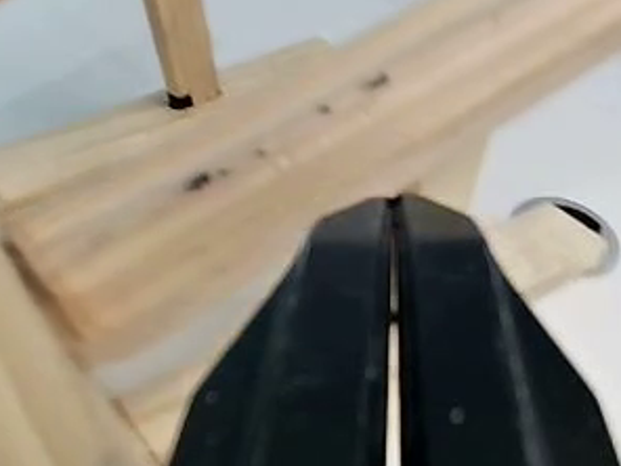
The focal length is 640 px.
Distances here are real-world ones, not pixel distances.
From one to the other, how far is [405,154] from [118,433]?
7.6 cm

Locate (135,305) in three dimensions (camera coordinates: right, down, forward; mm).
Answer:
(-33, 14, 128)

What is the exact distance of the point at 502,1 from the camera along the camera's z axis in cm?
15.1

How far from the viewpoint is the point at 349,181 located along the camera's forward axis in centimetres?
13.5

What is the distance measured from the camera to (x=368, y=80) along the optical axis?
0.454 feet

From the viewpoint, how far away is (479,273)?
0.240 feet

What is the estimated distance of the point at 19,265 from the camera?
0.417 feet

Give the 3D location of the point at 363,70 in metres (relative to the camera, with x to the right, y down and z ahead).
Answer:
(0.012, -0.036, 0.139)

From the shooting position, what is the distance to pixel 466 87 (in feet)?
0.46

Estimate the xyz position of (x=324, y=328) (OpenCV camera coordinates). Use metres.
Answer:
(0.002, 0.010, 0.069)

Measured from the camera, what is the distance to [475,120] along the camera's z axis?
14.0 cm

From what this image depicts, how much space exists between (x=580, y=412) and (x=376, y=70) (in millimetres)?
96

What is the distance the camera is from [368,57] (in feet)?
0.46

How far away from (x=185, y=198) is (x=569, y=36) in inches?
3.81

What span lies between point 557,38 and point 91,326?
4.72 inches

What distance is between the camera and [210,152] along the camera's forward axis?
0.442 feet
